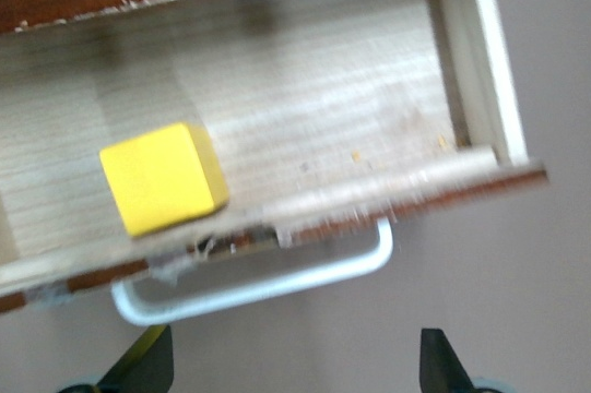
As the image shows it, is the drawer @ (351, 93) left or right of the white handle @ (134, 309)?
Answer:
right
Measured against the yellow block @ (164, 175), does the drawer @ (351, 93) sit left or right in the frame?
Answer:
right
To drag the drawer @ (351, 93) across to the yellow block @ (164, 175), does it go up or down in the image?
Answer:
down
